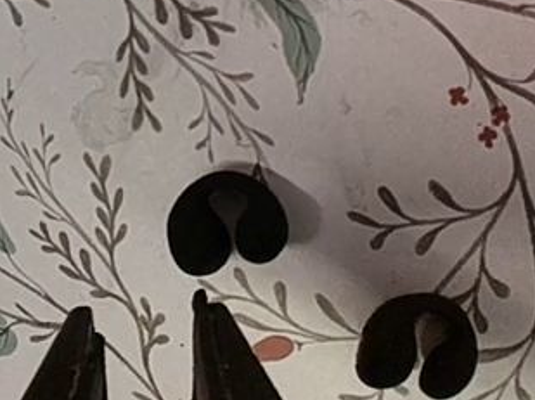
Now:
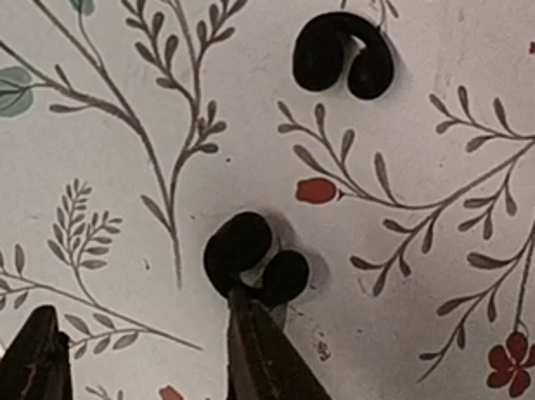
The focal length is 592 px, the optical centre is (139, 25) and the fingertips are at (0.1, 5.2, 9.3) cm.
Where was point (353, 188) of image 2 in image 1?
[308, 334]
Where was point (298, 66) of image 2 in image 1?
[180, 259]
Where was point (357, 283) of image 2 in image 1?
out of view
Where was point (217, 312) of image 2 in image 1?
out of view
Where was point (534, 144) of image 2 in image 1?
[502, 210]
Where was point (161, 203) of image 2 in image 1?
[150, 394]
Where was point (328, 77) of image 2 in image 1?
[216, 256]
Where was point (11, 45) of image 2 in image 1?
out of view
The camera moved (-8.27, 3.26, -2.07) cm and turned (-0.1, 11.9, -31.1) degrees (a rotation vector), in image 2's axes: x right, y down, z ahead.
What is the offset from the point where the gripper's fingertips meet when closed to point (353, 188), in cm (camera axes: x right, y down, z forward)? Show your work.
In image 1: (308, 334)
Lens distortion: large, but it has little effect on this depth
Without the rotation = (308, 334) rotated by (0.1, -11.9, 31.1) degrees = (7, 341)
Parallax in x = 7 − 353 = -346 px
Pixels from centre = 7 − 139 = -132 px
Depth = (focal length × move right − pixels from centre × move ahead) / parallax = (592 × (-8.27) − (-132) × (-2.07)) / (-346) = (-4895.84 − 273.24) / (-346) = -5169.08 / (-346) = 14.9 cm
Right of the camera ≈ 5.8 cm
Down from the camera ≈ 4.4 cm
Offset = (right, down, depth) − fingertips = (5.8, 4.4, 14.9) − (0.1, 5.2, 9.3) = (5.7, -0.8, 5.6) cm
Between the fingers? no
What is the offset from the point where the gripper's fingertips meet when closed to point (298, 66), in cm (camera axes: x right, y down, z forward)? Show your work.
In image 1: (180, 259)
Lens distortion: large, but it has little effect on this depth
Without the rotation = (180, 259) rotated by (0.1, -11.9, 31.1) degrees = (-69, 219)
Parallax in x = -69 − 298 = -367 px
Pixels from centre = -69 − 139 = -208 px
Depth = (focal length × move right − pixels from centre × move ahead) / parallax = (592 × (-8.27) − (-208) × (-2.07)) / (-367) = (-4895.84 − 430.56) / (-367) = -5326.4 / (-367) = 14.5 cm
Right of the camera = (x − centre x) × depth / focal length = (298 − 139) × 14.5 / 592 = 3.9 cm
Down from the camera = (y − centre y) × depth / focal length = (66 − 25) × 14.5 / 592 = 1.0 cm
Offset = (right, down, depth) − fingertips = (3.9, 1.0, 14.5) − (0.1, 5.2, 9.3) = (3.8, -4.2, 5.2) cm
Between the fingers? no
